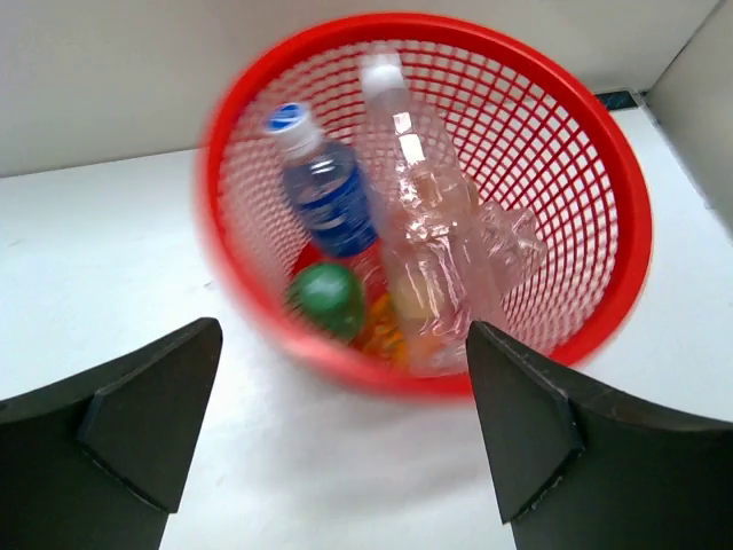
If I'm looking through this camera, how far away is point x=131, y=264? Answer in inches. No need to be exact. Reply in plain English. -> Estimated at 17 inches.
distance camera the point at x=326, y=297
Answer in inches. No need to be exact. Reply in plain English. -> Approximately 13 inches.
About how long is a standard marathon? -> A standard marathon is about 42.2 kilometres long.
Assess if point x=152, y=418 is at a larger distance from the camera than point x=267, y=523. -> no
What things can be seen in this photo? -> A basket, bottles, a green round item, gripper fingers
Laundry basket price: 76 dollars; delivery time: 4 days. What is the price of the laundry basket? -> 76 dollars
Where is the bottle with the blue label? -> In the red basket, next to the clear bottle
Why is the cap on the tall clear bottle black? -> It isn't black; the cap is white.
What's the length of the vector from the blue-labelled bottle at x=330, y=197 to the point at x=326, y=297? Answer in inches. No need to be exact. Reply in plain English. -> Straight line: 3 inches.
